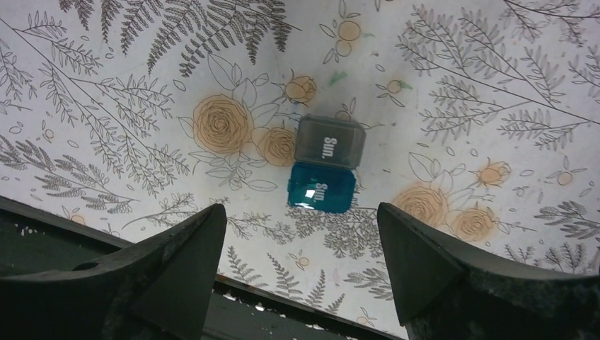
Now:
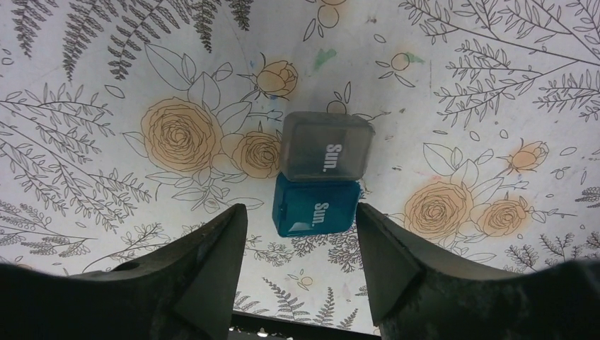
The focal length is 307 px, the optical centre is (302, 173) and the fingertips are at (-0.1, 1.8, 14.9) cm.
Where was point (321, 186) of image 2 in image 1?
[321, 170]
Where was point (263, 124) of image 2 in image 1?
[285, 122]
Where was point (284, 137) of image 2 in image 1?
[298, 132]
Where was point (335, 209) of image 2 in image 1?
[333, 192]
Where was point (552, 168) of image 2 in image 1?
[514, 186]
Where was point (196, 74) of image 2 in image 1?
[241, 79]
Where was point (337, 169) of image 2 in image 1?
[334, 158]
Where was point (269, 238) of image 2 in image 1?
[277, 217]
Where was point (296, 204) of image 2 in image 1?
[301, 181]
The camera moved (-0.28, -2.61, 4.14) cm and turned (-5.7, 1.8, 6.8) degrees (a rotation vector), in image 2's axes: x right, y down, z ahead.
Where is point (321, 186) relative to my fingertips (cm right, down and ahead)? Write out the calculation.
Match in image 1: (321, 170)
Lens distortion: small
Without the rotation = (321, 170) rotated by (5.7, -1.8, -6.8) degrees = (309, 138)
Shift in y = 138 - 186 = -48 px
Pixels from centre = 138 - 173 = -35 px
Depth = (focal length × move down - pixels from centre × move ahead) / shift = (307 × (-2.61) - (-35) × 4.14) / (-48) = (-801.27 - (-144.9)) / (-48) = -656.37 / (-48) = 13.7 cm
Right of the camera = (x - centre x) × depth / focal length = (321 - 302) × 13.7 / 307 = 0.8 cm
Down from the camera = (y - centre y) × depth / focal length = (186 - 173) × 13.7 / 307 = 0.6 cm
From the fingertips = (right, down, depth) - fingertips = (0.8, 0.6, 13.7) - (-0.1, 1.8, 14.9) = (0.9, -1.2, -1.2) cm
Between the fingers? maybe
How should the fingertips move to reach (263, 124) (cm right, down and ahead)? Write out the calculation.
Match in image 1: (285, 122)
Lens distortion: small
Without the rotation = (285, 122) rotated by (5.7, -1.8, -6.8) degrees = (267, 93)
Shift in y = 93 - 124 = -31 px
Pixels from centre = 93 - 173 = -80 px
Depth = (focal length × move down - pixels from centre × move ahead) / shift = (307 × (-2.61) - (-80) × 4.14) / (-31) = (-801.27 - (-331.2)) / (-31) = -470.07 / (-31) = 15.2 cm
Right of the camera = (x - centre x) × depth / focal length = (263 - 302) × 15.2 / 307 = -1.9 cm
Down from the camera = (y - centre y) × depth / focal length = (124 - 173) × 15.2 / 307 = -2.4 cm
From the fingertips = (right, down, depth) - fingertips = (-1.9, -2.4, 15.2) - (-0.1, 1.8, 14.9) = (-1.8, -4.2, 0.3) cm
Between the fingers? no
